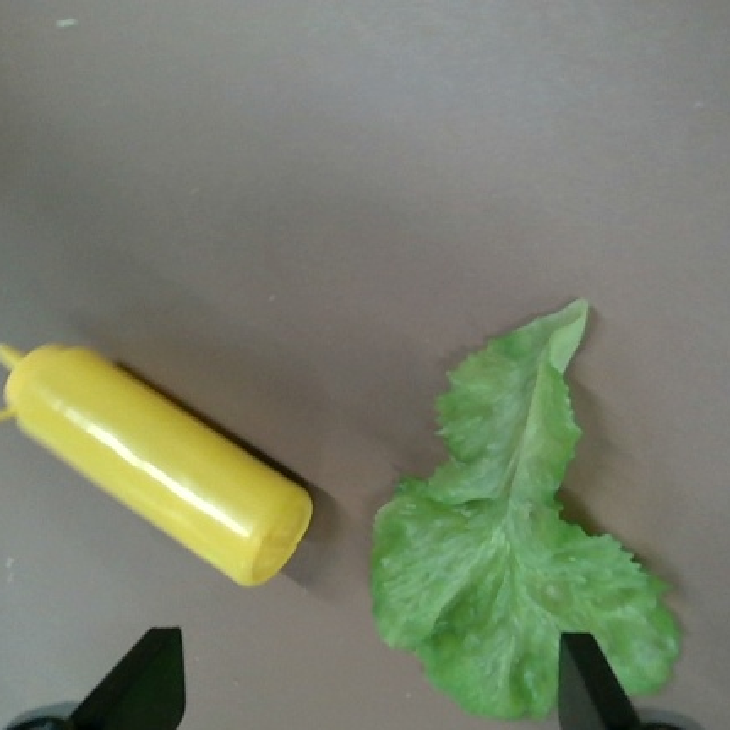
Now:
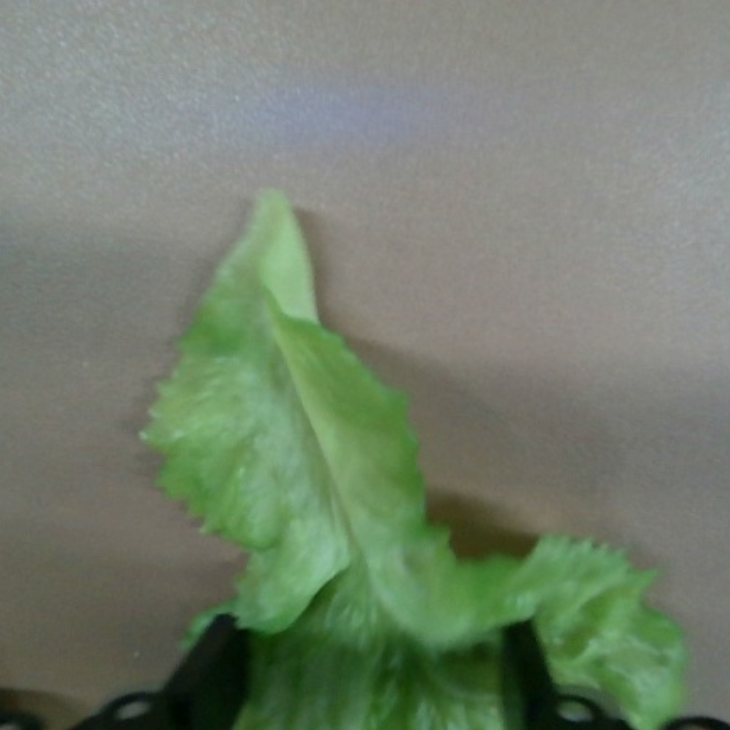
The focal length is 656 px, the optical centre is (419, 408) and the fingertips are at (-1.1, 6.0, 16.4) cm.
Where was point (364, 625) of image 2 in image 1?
[491, 532]
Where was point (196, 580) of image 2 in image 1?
[408, 455]
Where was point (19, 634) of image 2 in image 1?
[332, 456]
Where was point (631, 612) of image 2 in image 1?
[647, 604]
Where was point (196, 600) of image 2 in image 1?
[402, 467]
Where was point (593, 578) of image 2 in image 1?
[623, 576]
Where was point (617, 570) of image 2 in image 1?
[639, 581]
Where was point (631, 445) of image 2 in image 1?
[697, 510]
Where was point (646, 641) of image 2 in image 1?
[652, 625]
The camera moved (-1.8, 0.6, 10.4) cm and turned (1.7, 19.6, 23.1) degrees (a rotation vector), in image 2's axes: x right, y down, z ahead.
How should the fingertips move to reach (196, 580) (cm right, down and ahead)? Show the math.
In image 1: (408, 455)
Lens distortion: small
Without the rotation = (408, 455) rotated by (-1.7, -19.6, -23.1) degrees = (205, 525)
Shift in y = 525 - 580 = -55 px
Pixels from centre = 525 - 408 = 117 px
Depth = (focal length · move down - pixels from centre · move ahead) / shift = (656 · 0.6 - 117 · 10.4) / (-55) = (393.6 - 1216.8) / (-55) = -823.2 / (-55) = 15.0 cm
Right of the camera = (x - centre x) · depth / focal length = (196 - 419) · 15.0 / 656 = -5.1 cm
Down from the camera = (y - centre y) · depth / focal length = (580 - 408) · 15.0 / 656 = 3.9 cm
From the fingertips = (right, down, depth) - fingertips = (-5.1, 3.9, 15.0) - (-1.1, 6.0, 16.4) = (-4.0, -2.1, -1.4) cm
Between the fingers? no
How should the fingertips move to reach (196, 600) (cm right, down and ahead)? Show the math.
In image 1: (402, 467)
Lens distortion: small
Without the rotation = (402, 467) rotated by (-1.7, -19.6, -23.1) degrees = (204, 540)
Shift in y = 540 - 600 = -60 px
Pixels from centre = 540 - 408 = 132 px
Depth = (focal length · move down - pixels from centre · move ahead) / shift = (656 · 0.6 - 132 · 10.4) / (-60) = (393.6 - 1372.8) / (-60) = -979.2 / (-60) = 16.3 cm
Right of the camera = (x - centre x) · depth / focal length = (196 - 419) · 16.3 / 656 = -5.5 cm
Down from the camera = (y - centre y) · depth / focal length = (600 - 408) · 16.3 / 656 = 4.8 cm
From the fingertips = (right, down, depth) - fingertips = (-5.5, 4.8, 16.3) - (-1.1, 6.0, 16.4) = (-4.4, -1.2, -0.1) cm
Between the fingers? maybe
